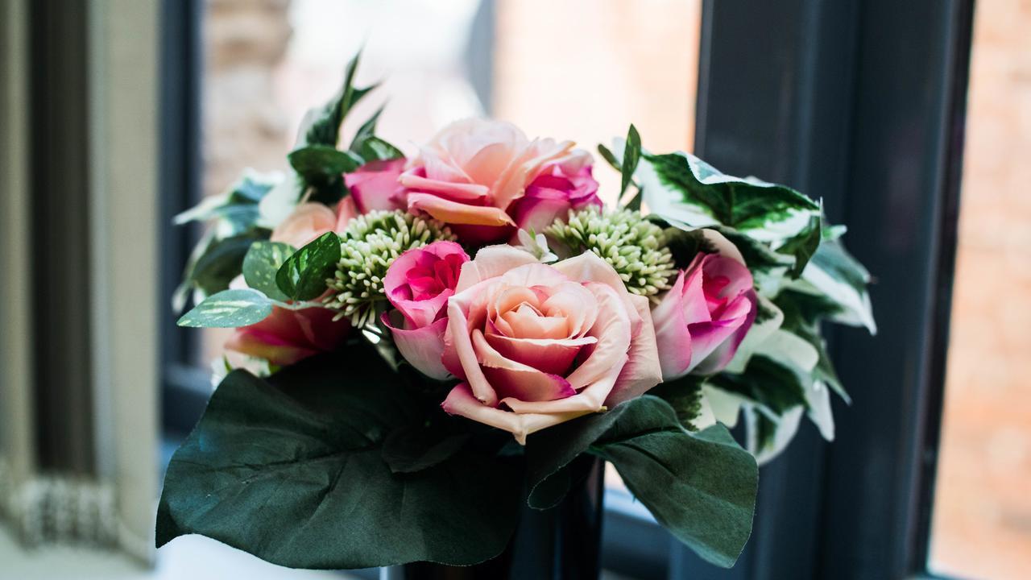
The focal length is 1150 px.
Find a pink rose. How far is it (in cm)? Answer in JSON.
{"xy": [544, 341], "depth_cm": 42.6}
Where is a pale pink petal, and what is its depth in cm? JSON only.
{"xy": [499, 416], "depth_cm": 42.6}
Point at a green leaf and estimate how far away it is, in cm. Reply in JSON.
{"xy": [330, 476], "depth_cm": 45.5}
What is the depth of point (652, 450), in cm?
43.8
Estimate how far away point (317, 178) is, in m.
0.561
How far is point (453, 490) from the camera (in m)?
0.461
